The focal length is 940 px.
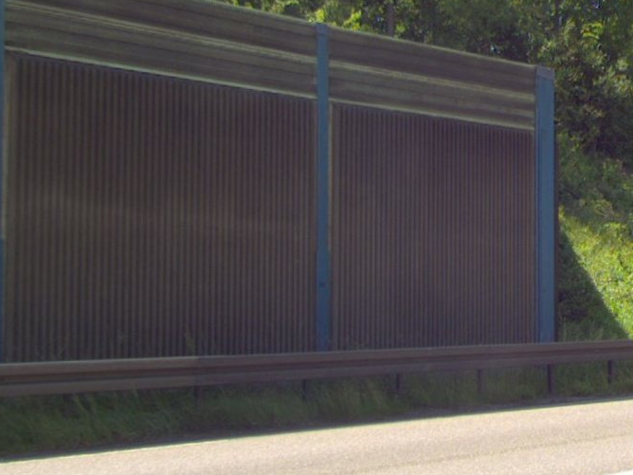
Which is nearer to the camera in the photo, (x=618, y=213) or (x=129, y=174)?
(x=129, y=174)

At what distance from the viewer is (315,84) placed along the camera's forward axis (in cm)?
1286

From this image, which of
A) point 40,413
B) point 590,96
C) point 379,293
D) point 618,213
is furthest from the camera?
point 590,96

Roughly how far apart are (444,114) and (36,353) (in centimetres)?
646

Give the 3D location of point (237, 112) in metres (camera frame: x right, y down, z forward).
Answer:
(-0.92, -1.50, 12.22)

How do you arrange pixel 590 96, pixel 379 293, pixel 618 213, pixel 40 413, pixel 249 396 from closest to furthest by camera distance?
1. pixel 40 413
2. pixel 249 396
3. pixel 379 293
4. pixel 618 213
5. pixel 590 96

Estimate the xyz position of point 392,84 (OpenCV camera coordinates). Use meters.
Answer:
(1.10, -2.07, 13.42)

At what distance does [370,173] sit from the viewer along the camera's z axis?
13.1 metres

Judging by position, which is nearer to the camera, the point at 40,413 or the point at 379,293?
the point at 40,413

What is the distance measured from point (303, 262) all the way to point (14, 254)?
11.3 feet

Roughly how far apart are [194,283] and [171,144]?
5.31 ft

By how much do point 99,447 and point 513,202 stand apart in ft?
24.9

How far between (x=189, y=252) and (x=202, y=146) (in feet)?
4.13

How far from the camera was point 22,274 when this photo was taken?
35.6 feet

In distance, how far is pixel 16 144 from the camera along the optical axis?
10913mm

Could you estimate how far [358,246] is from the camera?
12946 millimetres

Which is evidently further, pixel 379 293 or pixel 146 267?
pixel 379 293

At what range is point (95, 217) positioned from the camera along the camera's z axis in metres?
11.3

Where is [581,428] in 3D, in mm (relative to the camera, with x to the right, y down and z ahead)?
(2772, 1920, 9511)

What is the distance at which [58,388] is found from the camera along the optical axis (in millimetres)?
9573

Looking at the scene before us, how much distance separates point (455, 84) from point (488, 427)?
5.94 m

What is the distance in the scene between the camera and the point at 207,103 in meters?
12.1

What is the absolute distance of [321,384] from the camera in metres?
11.4
